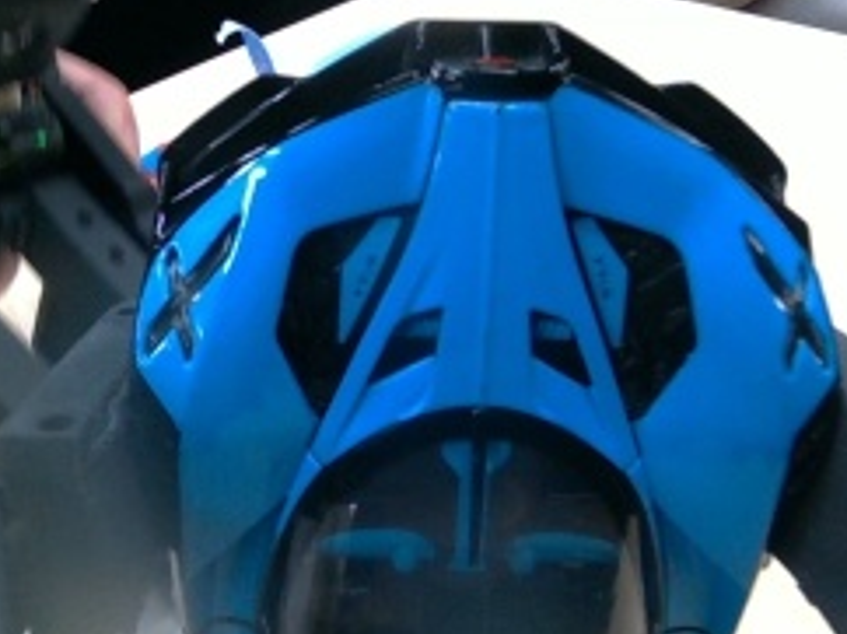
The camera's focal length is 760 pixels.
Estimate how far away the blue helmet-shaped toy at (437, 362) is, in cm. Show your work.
Real span ≈ 6.5 cm
Endpoints: (138, 365), (834, 360)
Span in pixels = √((834 - 138)² + (365 - 360)²) = 696 px
Distance = focal length × real span / span in pixels = 760 × 6.5 / 696 = 7.1 cm
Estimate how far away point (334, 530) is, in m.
0.070
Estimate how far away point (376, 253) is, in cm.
6.5
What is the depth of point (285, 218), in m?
0.065
